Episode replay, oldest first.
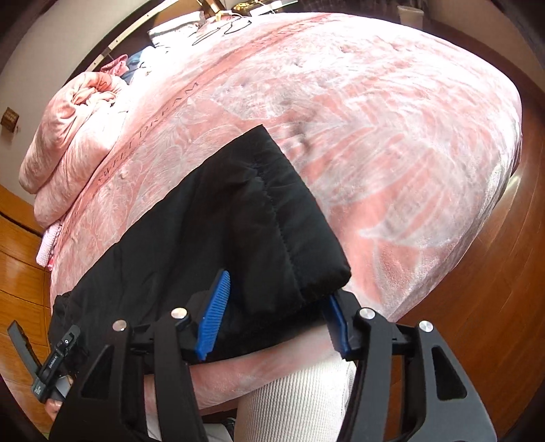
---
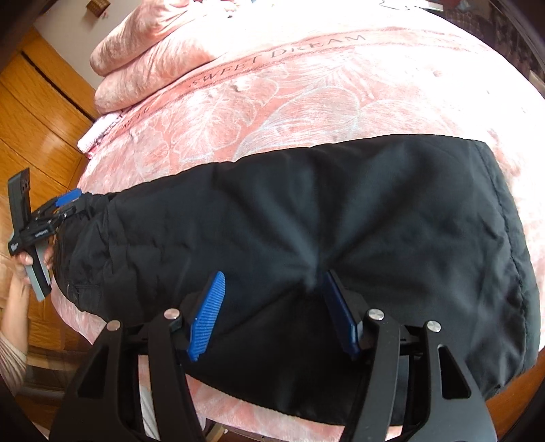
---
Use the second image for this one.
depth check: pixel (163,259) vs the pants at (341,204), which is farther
Pixel (163,259).
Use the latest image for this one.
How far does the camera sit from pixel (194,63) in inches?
Around 18 inches.
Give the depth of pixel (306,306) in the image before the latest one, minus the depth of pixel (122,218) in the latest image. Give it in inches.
-5 inches.
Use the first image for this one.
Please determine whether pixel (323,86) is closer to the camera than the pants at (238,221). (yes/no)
No.
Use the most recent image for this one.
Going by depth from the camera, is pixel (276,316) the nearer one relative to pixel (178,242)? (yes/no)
Yes.
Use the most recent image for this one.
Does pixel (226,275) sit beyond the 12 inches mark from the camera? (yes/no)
No.
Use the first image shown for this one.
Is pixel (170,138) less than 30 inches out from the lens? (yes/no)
Yes.
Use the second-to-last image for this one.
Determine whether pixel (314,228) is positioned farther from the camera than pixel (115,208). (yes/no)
No.
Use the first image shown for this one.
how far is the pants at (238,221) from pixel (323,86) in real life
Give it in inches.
Around 9 inches.
